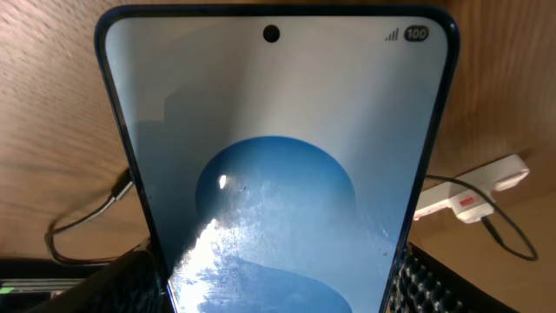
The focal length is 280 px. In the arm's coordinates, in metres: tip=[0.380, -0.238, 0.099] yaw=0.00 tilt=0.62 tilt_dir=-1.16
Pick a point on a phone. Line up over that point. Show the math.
Phone: at (279, 99)
Spot straight below the gripper: (277, 257)
Offset right in the picture ≈ 0.007 m
Offset up in the picture ≈ 0.048 m
Picture right, in the arm's axes = (cos(yaw), sin(yaw)) = (cos(0.00), sin(0.00)) = (1.000, 0.000)
Picture up, in the arm's axes = (-sin(yaw), cos(yaw)) = (0.000, 1.000)
Move = offset right × picture right + offset up × picture up = 0.007 × (1.000, 0.000) + 0.048 × (0.000, 1.000) = (0.007, 0.048) m
Goal = tip + move = (0.380, -0.238) + (0.007, 0.048) = (0.387, -0.190) m
Distance to move = √(0.007² + 0.048²) = 0.049 m
Lined up already (within 0.02 m)? 0.049 ≥ 0.02, so no
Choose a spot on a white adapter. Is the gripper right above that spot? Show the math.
White adapter: at (499, 175)
Spot straight below the gripper: (277, 257)
Offset right in the picture ≈ 0.329 m
Offset up in the picture ≈ -0.234 m (measured in the arm's xy plane; from this camera angle, the point appears above the landing spot)
Picture right, in the arm's axes = (cos(yaw), sin(yaw)) = (cos(0.00), sin(0.00)) = (1.000, 0.000)
Picture up, in the arm's axes = (-sin(yaw), cos(yaw)) = (0.000, 1.000)
Move = offset right × picture right + offset up × picture up = 0.329 × (1.000, 0.000) + (-0.234) × (0.000, 1.000) = (0.329, -0.234) m
Goal = tip + move = (0.380, -0.238) + (0.329, -0.234) = (0.709, -0.472) m
Distance to move = √(0.329² + (-0.234)²) = 0.404 m
Lined up (within 0.02 m)? 0.404 ≥ 0.02, so no
